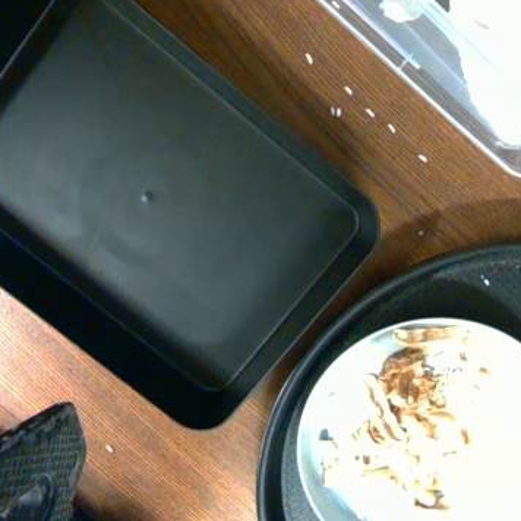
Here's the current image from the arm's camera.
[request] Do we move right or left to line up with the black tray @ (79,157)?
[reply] Left
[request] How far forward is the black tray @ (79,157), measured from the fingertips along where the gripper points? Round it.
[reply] 0.25 m
